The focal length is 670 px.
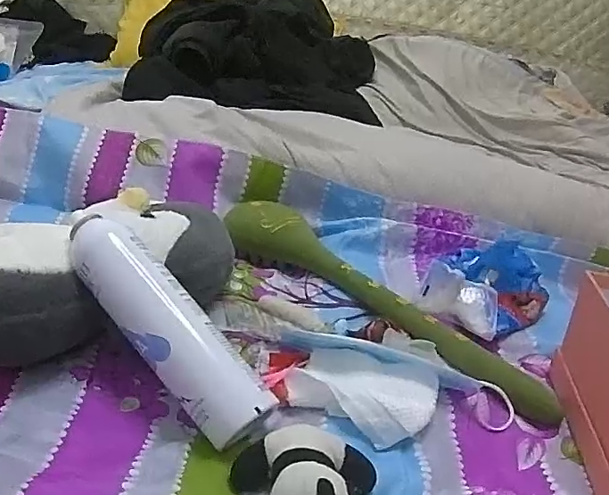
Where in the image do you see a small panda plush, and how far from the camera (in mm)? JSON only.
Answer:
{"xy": [312, 484], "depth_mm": 408}

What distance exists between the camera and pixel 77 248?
1.822 feet

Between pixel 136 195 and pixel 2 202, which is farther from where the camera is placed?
pixel 2 202

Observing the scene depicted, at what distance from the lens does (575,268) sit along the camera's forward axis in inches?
33.17

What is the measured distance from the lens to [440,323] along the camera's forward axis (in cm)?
68.0

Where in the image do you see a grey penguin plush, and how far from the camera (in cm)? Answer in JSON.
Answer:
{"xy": [38, 293], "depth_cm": 52.5}

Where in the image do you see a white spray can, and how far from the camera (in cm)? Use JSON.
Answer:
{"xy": [168, 328], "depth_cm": 52.0}

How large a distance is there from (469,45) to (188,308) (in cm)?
110.3

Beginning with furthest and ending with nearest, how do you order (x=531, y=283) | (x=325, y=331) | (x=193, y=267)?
(x=531, y=283)
(x=325, y=331)
(x=193, y=267)

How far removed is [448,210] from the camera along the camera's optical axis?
0.89 metres

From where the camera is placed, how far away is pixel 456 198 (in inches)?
35.56

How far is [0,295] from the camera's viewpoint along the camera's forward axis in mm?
502

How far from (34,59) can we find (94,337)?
1.49m

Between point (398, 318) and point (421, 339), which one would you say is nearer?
point (421, 339)

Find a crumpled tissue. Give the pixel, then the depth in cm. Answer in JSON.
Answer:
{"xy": [373, 396], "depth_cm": 55.4}

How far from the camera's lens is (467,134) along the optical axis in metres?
1.24

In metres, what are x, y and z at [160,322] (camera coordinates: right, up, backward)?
(-0.115, -0.059, -0.522)

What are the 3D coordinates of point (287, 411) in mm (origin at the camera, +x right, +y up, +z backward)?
(-13, -140, -563)

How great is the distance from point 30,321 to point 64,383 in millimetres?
74

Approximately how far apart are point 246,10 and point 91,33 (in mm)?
972

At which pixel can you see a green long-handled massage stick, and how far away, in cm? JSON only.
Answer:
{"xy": [388, 310], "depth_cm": 70.5}

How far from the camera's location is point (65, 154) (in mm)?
893
